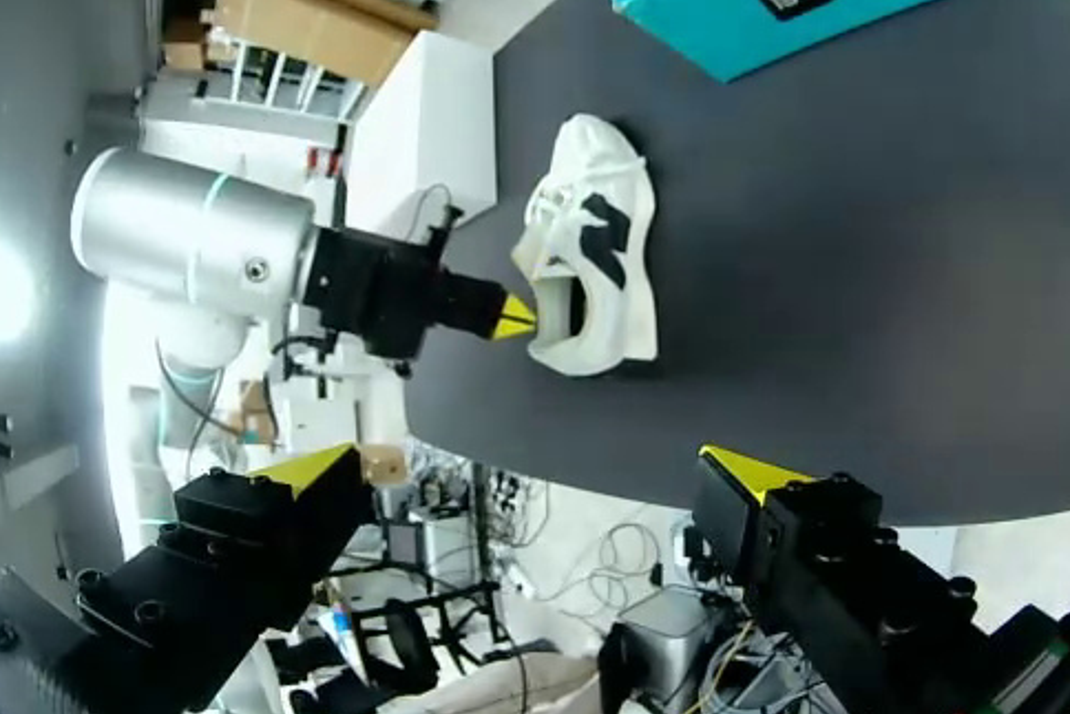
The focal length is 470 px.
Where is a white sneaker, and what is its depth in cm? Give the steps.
Position in the image: (589, 211)
Endpoints: (516, 246), (644, 244)
Span in pixels = sqrt((644 - 516)^2 + (246 - 244)^2) = 128 px
Actual span ≈ 13.2 cm
Distance = focal length * actual span / span in pixels = 470 * 13.2 / 128 = 48.5 cm
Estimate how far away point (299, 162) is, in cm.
463.3
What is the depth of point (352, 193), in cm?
92.2
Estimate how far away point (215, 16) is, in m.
2.57
